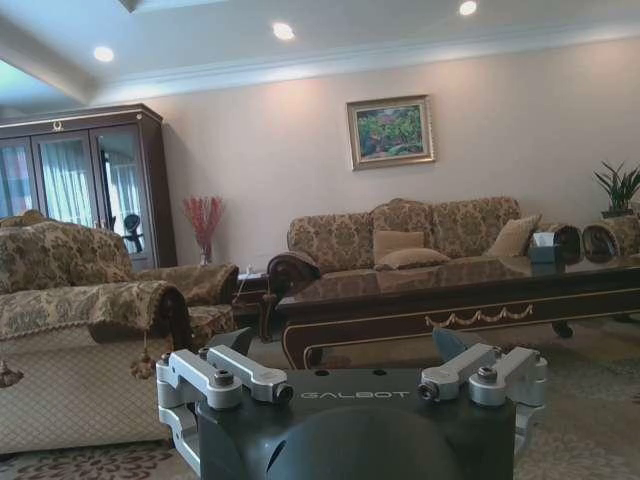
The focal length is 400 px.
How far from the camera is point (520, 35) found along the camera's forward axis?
3.689 m

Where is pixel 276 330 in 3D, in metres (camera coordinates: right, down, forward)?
(-0.362, 0.687, 3.179)

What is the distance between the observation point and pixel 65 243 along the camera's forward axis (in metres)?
1.892

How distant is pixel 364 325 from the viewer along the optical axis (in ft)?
5.483

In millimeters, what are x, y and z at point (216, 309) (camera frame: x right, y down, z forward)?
(-552, 337, 2070)

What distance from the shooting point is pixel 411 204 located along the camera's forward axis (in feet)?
11.714

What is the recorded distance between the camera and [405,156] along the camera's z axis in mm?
3768

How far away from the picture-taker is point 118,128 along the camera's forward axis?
11.207ft

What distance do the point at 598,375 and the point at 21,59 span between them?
4.305m

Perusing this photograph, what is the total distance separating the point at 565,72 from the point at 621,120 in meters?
0.697

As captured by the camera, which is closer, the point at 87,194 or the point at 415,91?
the point at 87,194

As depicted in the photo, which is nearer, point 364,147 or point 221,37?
point 221,37

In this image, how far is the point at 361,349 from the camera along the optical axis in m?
2.576

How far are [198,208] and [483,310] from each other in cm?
272.6

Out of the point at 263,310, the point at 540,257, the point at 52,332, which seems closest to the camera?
the point at 52,332

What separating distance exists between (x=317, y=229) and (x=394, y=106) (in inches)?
55.65

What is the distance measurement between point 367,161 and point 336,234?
0.824 meters

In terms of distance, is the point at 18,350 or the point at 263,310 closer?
the point at 18,350

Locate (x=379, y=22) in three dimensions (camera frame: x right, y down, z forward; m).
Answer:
(0.497, -1.910, 3.351)

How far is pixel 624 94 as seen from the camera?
12.129ft

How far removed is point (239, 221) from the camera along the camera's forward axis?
381.8 centimetres

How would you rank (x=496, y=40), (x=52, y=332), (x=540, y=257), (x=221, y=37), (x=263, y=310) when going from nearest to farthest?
(x=52, y=332), (x=540, y=257), (x=263, y=310), (x=221, y=37), (x=496, y=40)

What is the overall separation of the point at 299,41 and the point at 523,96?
2.172 m
